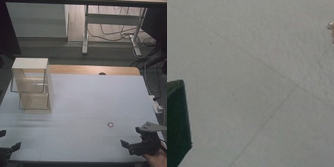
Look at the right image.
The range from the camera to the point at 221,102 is 8.5 in.
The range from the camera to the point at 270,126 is 7.7 in.
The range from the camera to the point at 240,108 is 8.2 in.
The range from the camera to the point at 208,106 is 8.6 in.
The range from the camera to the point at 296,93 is 7.9 in.
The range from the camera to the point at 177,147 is 3.5 in.
